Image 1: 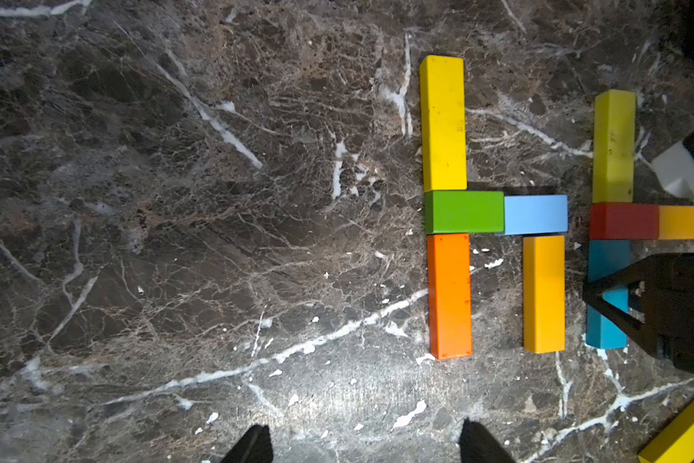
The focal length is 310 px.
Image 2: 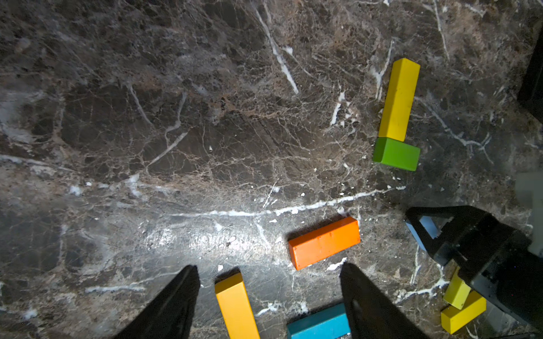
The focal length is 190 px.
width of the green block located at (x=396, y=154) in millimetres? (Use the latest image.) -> 31 millimetres
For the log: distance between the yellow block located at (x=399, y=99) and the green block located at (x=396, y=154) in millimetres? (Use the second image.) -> 62 millimetres
